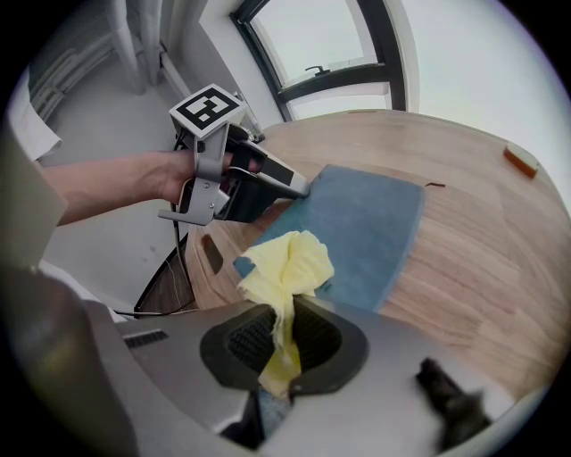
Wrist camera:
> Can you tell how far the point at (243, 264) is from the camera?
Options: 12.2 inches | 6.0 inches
6.0 inches
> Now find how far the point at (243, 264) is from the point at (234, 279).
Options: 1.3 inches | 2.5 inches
1.3 inches
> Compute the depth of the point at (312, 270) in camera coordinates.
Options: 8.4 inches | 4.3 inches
4.3 inches
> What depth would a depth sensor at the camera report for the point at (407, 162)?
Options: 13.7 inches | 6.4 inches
6.4 inches
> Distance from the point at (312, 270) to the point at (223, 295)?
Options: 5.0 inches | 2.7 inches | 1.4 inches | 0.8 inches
5.0 inches
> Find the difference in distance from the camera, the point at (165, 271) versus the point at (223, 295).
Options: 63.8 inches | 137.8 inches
63.8 inches
